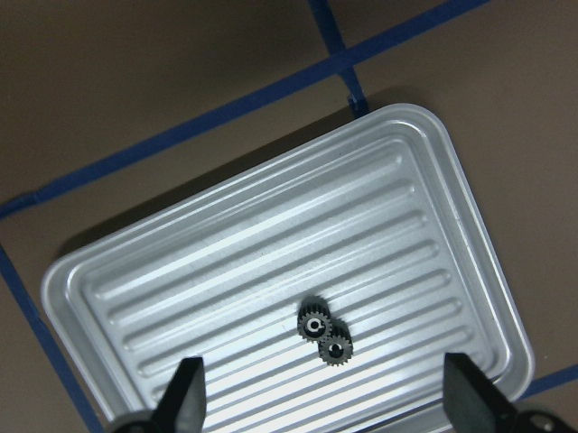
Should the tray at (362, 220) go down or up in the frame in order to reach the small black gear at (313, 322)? Down.
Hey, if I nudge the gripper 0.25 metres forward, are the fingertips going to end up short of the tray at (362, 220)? No.
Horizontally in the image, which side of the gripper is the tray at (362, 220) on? Right.
